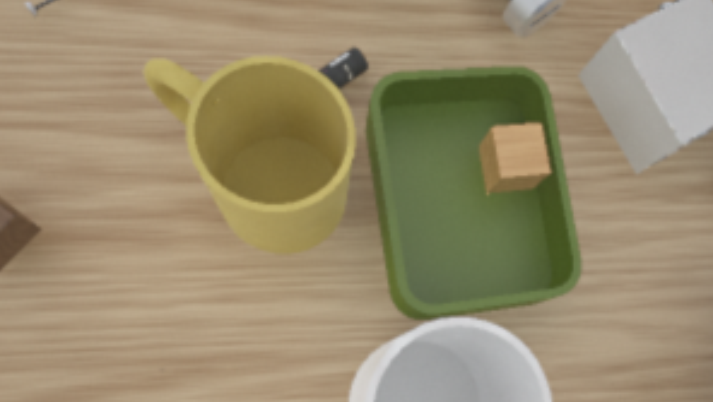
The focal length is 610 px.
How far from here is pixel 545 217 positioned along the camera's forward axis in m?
0.34

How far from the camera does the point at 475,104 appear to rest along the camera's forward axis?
36.1 centimetres

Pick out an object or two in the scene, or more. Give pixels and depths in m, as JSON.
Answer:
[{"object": "block", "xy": [514, 157], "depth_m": 0.323}, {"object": "battery", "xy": [345, 68], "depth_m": 0.349}, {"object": "tray", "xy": [454, 196], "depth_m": 0.344}]

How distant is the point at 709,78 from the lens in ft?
1.06

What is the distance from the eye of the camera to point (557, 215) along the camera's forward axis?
0.32 meters
